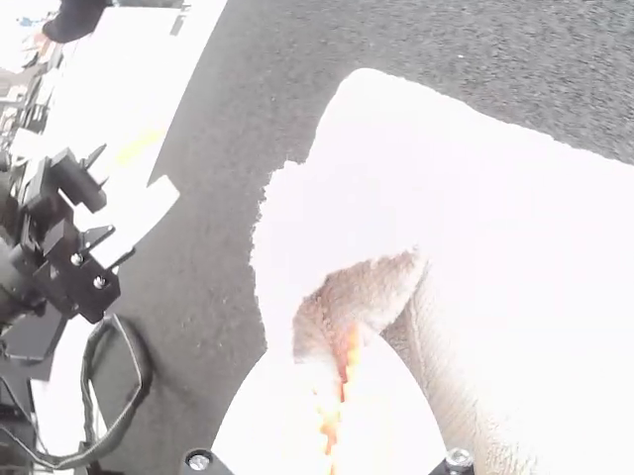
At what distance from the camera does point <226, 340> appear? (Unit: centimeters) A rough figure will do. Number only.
35
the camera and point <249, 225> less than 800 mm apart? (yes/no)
yes
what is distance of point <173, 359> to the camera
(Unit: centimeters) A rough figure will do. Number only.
40
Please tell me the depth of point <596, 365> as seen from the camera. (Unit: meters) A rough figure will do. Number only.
0.16
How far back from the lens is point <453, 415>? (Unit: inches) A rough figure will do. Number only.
8
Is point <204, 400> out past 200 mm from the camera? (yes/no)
yes
